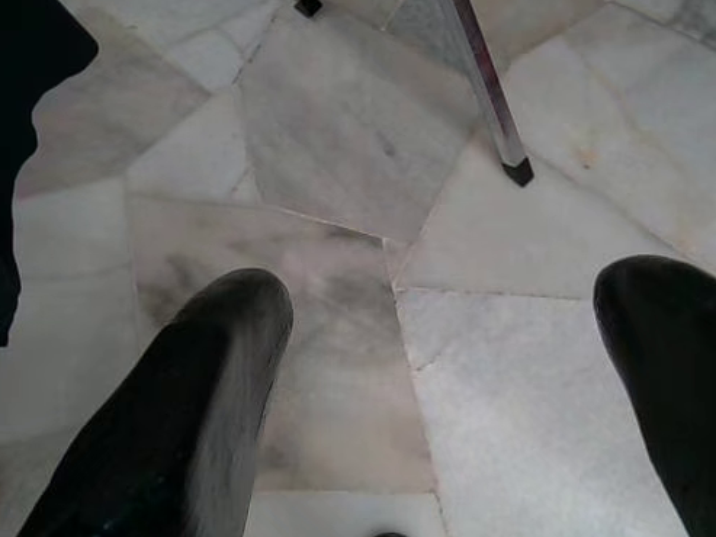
### Compute the depth difference, the point at (192, 122) minus the point at (532, 533). Report lengths in centimeters. A rough figure will do. Answer in a sentence.
Taking the point at (532, 533) as the reference, the point at (192, 122) is farther away by 16 cm.

### distance from the point at (532, 533) to the floor at (362, 142)? Report lengths in centimeters. A rough figure will do. Answer in a sentence.
Going straight from the point at (532, 533) to the floor at (362, 142) covers 49 cm.

### Which is the far one, the point at (267, 389) or the floor at (362, 142)? Answer in a sentence.
In terms of distance to the camera, between the point at (267, 389) and the floor at (362, 142) the larger belongs to the floor at (362, 142).

### From the camera's point of view, is the point at (44, 449) or the point at (699, 295) farther away? Answer in a sentence.
Checking the point at (699, 295) against the point at (44, 449), the farther from the camera turns out to be the point at (44, 449).

